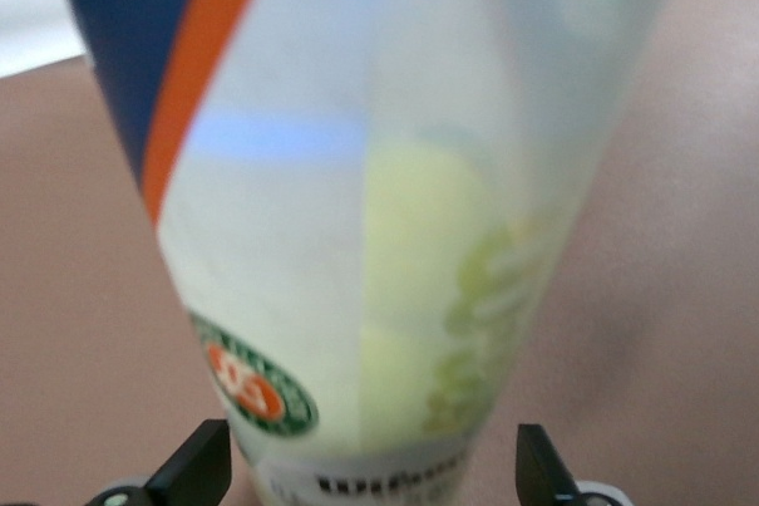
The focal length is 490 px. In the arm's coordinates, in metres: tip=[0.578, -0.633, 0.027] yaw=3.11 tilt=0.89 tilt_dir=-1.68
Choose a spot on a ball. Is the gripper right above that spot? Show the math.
Ball: at (420, 291)
Where the gripper would land: (372, 488)
Offset right in the picture ≈ 0.005 m
Offset up in the picture ≈ -0.022 m (measured parallel to the ground, though from here the point appears above the landing spot)
Picture right, in the arm's axes = (cos(yaw), sin(yaw)) = (cos(3.11), sin(3.11)) = (-1.000, 0.032)
Picture up, in the arm's axes = (-sin(yaw), cos(yaw)) = (-0.032, -1.000)
Move = offset right * picture right + offset up * picture up = 0.005 * (-1.000, 0.032) + (-0.022) * (-0.032, -1.000) = (-0.004, 0.022) m
Target = tip + move = (0.578, -0.633) + (-0.004, 0.022) = (0.574, -0.611) m
Distance to move = sqrt((-0.004)^2 + 0.022^2) = 0.022 m
Lined up (within 0.02 m)? 0.022 >= 0.02, so no
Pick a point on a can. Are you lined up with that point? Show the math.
Can: at (314, 216)
Where the gripper would land: (372, 488)
Offset right in the picture ≈ -0.011 m
Offset up in the picture ≈ -0.021 m (measured parallel to the ground, though from here the point appears above the landing spot)
Picture right, in the arm's axes = (cos(yaw), sin(yaw)) = (cos(3.11), sin(3.11)) = (-1.000, 0.032)
Picture up, in the arm's axes = (-sin(yaw), cos(yaw)) = (-0.032, -1.000)
Move = offset right * picture right + offset up * picture up = -0.011 * (-1.000, 0.032) + (-0.021) * (-0.032, -1.000) = (0.012, 0.021) m
Target = tip + move = (0.578, -0.633) + (0.012, 0.021) = (0.590, -0.612) m
Distance to move = sqrt(0.012^2 + 0.021^2) = 0.024 m
Lined up (within 0.02 m)? 0.024 >= 0.02, so no
